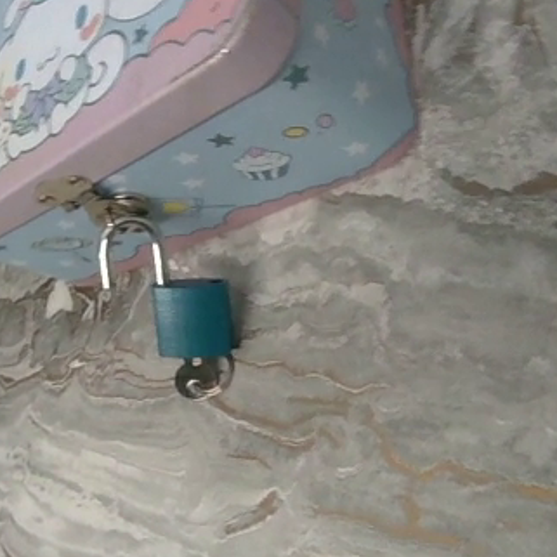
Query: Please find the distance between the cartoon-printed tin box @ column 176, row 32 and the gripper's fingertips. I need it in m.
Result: 0.113 m
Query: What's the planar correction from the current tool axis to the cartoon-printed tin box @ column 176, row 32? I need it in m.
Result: left: 0.012 m / up: 0.052 m
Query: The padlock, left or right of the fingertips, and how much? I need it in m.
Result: left: 0.009 m
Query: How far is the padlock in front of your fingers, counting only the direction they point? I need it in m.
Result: 0.114 m
